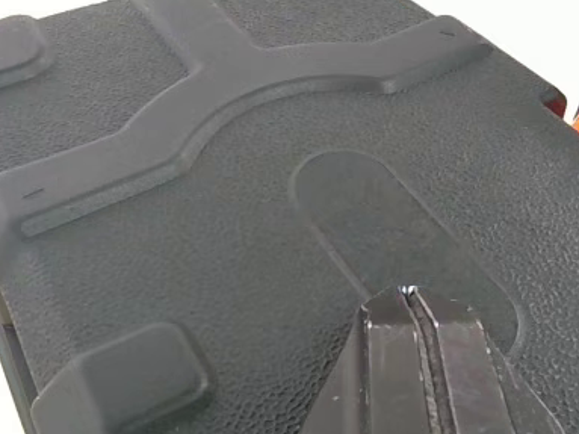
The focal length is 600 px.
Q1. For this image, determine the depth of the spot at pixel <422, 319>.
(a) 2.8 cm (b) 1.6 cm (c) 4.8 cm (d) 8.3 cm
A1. d

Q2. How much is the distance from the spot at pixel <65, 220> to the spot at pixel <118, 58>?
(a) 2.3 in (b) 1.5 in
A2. a

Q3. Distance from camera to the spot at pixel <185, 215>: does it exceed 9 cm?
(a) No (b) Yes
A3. b

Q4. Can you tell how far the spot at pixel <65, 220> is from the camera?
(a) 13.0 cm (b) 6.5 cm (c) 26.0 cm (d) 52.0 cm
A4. a

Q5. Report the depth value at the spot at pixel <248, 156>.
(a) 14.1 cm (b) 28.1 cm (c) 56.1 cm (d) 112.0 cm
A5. a

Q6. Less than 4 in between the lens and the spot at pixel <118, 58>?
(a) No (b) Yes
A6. a

